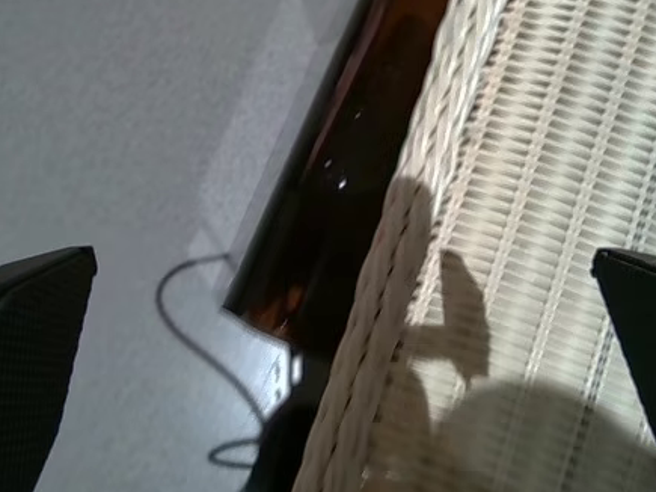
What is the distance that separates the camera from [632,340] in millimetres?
91

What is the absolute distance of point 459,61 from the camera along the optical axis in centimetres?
20.9

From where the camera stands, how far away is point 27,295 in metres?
0.087

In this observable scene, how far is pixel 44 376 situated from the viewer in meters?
0.093

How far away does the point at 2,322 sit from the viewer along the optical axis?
0.081 meters

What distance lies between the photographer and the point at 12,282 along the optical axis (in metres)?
0.085

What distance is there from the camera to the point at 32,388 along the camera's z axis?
89 millimetres

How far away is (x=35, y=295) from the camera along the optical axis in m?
0.090
